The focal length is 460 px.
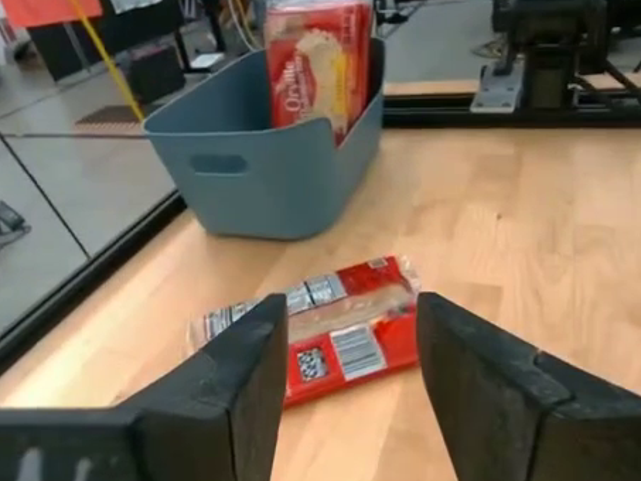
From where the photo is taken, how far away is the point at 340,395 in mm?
287

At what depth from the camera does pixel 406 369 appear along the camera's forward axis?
294 millimetres

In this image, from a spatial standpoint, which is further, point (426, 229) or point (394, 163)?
point (394, 163)

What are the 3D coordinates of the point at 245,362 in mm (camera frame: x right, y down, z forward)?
(-12, 19, 70)

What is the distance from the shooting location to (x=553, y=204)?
1.346ft

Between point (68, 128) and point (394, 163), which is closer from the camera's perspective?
point (394, 163)

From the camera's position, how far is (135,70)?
3.596 meters

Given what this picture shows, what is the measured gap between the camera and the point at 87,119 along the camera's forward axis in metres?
3.814

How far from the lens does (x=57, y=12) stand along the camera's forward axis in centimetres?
430.7

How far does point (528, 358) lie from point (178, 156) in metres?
0.374

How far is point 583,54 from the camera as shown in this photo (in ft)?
1.713

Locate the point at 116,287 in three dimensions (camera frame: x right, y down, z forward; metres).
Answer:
(-0.190, 0.044, 0.422)

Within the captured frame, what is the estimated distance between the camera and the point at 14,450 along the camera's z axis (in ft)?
0.115

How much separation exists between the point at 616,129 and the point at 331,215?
332 millimetres

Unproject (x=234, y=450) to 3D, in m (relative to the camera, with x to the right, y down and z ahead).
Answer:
(-0.012, 0.028, 0.061)

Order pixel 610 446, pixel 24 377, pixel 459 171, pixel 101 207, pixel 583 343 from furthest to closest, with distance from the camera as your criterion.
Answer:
pixel 101 207 > pixel 459 171 > pixel 24 377 > pixel 583 343 > pixel 610 446

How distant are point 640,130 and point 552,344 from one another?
33.0 centimetres

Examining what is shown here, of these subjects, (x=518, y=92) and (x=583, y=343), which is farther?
(x=518, y=92)

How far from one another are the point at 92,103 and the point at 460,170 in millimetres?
4420

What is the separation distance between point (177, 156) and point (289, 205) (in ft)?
0.352

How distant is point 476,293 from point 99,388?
0.282m

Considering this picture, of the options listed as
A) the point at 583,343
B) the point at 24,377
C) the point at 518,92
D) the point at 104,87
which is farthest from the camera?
the point at 104,87

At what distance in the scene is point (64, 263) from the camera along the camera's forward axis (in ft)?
6.886
